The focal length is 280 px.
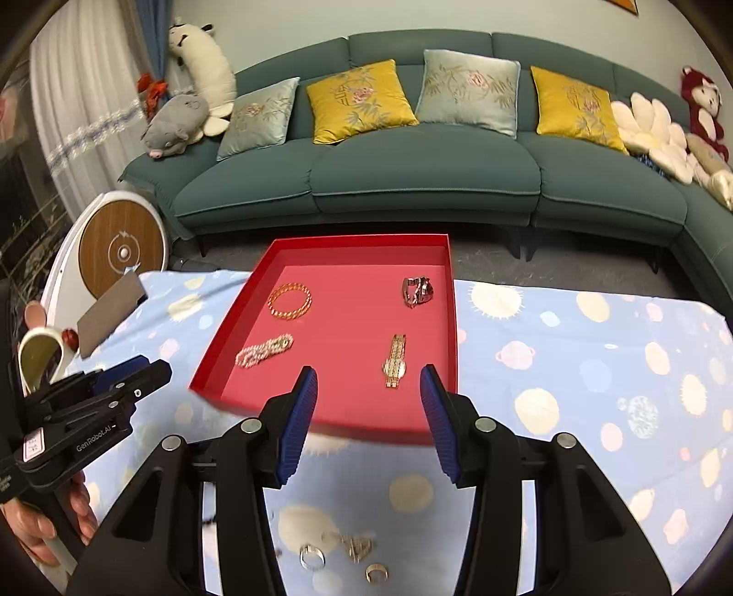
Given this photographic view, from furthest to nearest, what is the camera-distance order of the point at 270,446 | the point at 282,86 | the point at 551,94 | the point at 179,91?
the point at 179,91
the point at 282,86
the point at 551,94
the point at 270,446

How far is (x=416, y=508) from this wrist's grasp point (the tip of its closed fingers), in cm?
13.9

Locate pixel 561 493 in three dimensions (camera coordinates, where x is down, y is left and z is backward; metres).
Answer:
(0.049, -0.049, -0.044)

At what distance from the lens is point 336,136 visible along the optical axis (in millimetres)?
975

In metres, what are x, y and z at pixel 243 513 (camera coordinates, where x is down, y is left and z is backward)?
(0.047, 0.027, -0.043)

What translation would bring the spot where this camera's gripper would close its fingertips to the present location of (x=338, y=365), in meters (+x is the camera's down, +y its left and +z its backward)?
(0.033, 0.030, -0.151)

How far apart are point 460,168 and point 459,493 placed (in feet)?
2.478

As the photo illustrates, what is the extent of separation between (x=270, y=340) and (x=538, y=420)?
285 millimetres

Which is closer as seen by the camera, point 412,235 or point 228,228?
point 412,235

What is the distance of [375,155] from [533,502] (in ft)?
2.902

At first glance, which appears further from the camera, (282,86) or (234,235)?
(234,235)

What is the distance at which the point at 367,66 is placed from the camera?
941 millimetres

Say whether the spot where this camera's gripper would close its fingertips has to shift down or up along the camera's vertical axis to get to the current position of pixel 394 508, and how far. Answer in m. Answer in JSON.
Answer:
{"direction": "down", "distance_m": 0.128}

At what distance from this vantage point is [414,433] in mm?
179

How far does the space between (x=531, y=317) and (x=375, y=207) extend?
0.638 metres

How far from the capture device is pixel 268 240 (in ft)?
4.168

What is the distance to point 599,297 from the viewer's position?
275 millimetres

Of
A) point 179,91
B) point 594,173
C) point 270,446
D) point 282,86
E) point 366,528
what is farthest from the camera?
point 179,91

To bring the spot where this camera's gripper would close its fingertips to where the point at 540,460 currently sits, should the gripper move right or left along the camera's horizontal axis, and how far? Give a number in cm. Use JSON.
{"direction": "right", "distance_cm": 4.9}

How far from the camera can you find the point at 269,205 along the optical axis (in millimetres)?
879

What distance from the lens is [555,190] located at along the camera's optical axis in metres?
0.629

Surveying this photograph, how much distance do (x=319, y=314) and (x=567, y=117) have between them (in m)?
1.168

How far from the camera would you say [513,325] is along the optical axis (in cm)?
27.7

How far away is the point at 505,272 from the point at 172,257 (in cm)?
147.6

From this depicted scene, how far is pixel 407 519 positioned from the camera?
16.5 centimetres

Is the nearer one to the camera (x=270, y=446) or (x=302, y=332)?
(x=270, y=446)

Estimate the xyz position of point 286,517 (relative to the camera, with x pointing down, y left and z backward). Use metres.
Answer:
(0.183, 0.067, -0.174)
